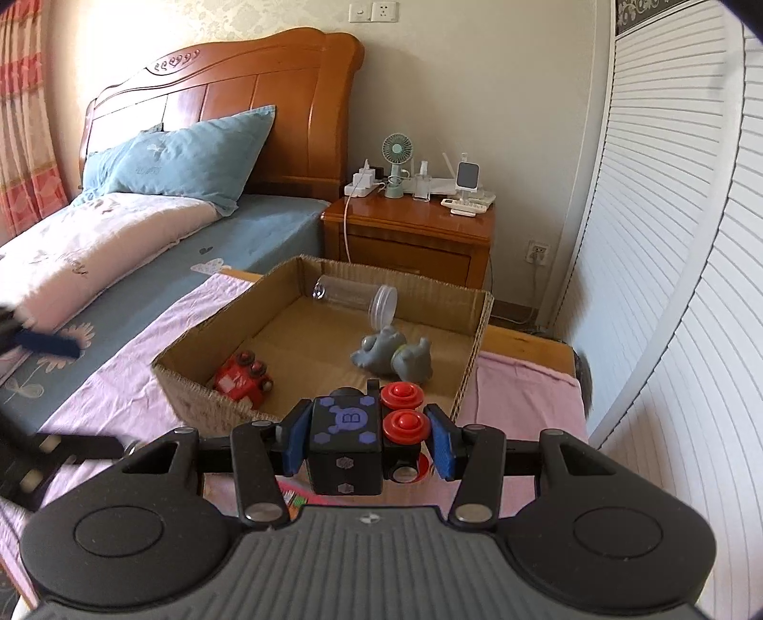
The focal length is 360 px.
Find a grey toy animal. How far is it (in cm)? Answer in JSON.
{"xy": [385, 352], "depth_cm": 33.4}
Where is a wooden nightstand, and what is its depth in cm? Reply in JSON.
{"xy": [409, 235], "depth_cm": 92.2}
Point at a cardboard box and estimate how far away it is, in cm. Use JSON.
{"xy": [305, 338], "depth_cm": 40.6}
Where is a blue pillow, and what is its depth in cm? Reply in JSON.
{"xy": [205, 160], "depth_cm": 94.1}
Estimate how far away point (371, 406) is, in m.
0.13
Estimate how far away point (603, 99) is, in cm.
79.0
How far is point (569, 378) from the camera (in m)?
0.37
